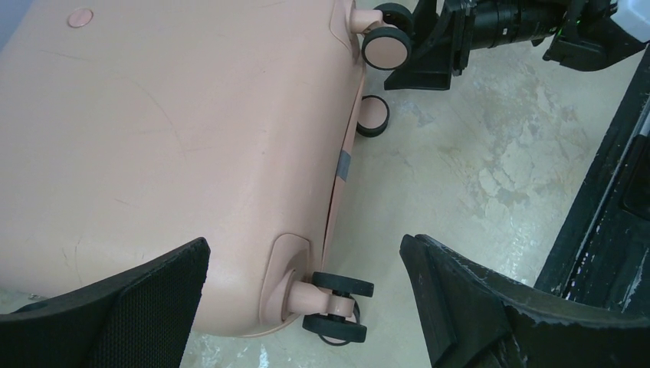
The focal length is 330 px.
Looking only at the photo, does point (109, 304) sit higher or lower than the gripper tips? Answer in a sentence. Point (109, 304) is lower in the photo.
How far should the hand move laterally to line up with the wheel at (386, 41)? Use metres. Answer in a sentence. Seen from the wrist camera, the wheel at (386, 41) is offset from the fingertips by 0.069 metres to the right.
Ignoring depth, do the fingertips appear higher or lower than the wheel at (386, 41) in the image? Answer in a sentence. In the image, the fingertips appear lower than the wheel at (386, 41).
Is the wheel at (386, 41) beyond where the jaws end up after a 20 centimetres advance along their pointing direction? yep
